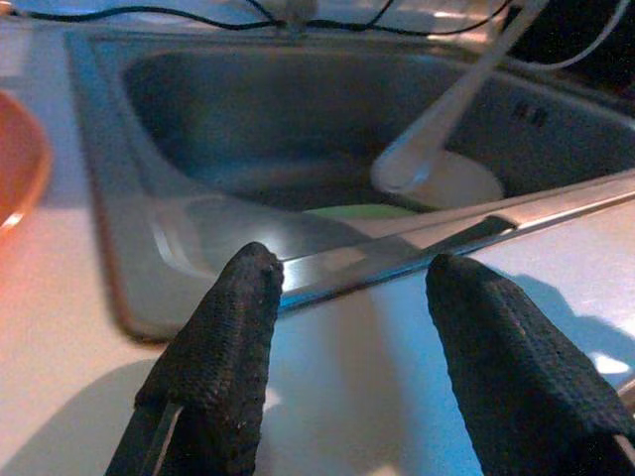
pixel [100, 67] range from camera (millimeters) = 302
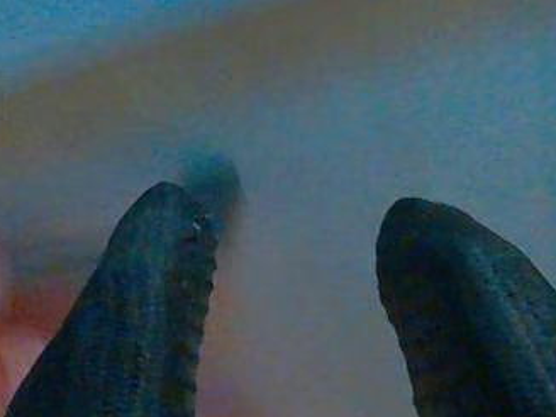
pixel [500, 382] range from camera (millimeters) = 66
